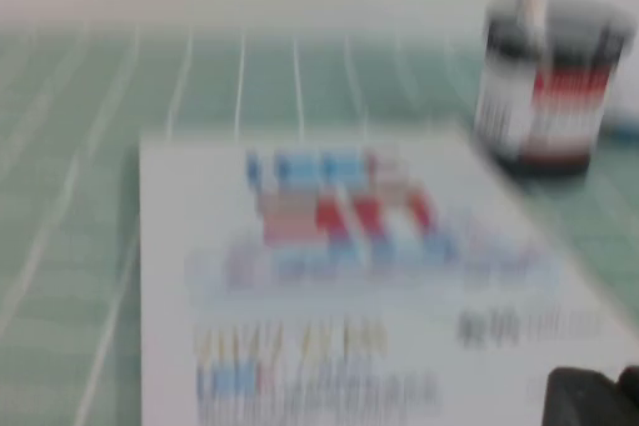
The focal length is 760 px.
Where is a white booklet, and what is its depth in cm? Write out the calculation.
Position in the image: (358, 310)
Opposite edges: (143, 317), (609, 304)
Size in pixels = sqrt((609 - 143)**2 + (317 - 304)**2) = 466 px
True size ~ 21.3 cm
Depth = focal length * true size / size in pixels = 760 * 21.3 / 466 = 34.7 cm
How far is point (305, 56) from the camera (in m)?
0.682
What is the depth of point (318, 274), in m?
0.363
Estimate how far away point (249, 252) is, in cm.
37.7
